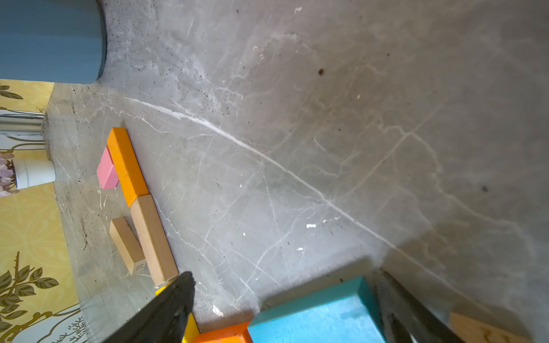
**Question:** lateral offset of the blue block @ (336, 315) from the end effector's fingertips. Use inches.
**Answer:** Probably 1.1 inches to the right.

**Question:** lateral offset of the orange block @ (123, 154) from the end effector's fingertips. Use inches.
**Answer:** Probably 7.4 inches to the left.

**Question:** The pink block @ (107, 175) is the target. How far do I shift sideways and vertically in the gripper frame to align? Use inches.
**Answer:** It's 9.2 inches to the left and 1.2 inches down.

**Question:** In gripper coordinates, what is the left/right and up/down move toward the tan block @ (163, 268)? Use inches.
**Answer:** Aligning the claw with the tan block @ (163, 268) in the end effector's frame takes 4.9 inches to the left and 3.3 inches down.

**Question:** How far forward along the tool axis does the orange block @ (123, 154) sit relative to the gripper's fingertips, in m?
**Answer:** Looks like 0.148 meters.

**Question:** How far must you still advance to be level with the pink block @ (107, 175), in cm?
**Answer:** The pink block @ (107, 175) is 16.4 centimeters ahead.

